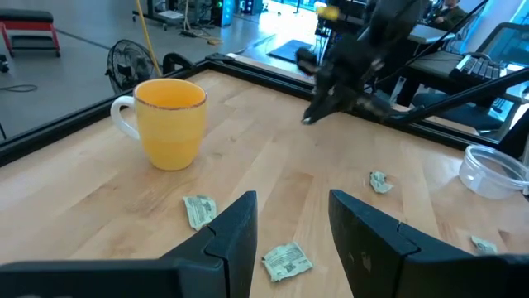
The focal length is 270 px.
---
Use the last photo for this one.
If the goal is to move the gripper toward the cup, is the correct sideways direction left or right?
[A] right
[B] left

B

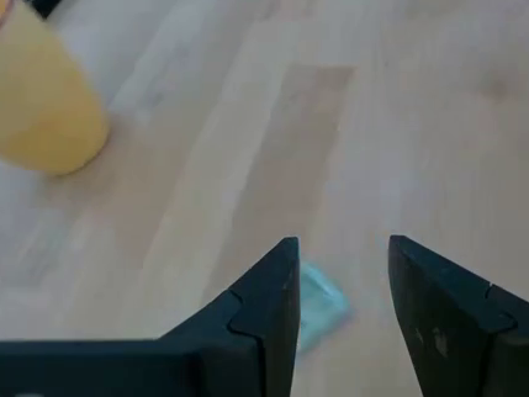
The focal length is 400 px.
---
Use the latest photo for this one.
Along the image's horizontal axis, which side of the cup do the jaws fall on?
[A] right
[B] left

A

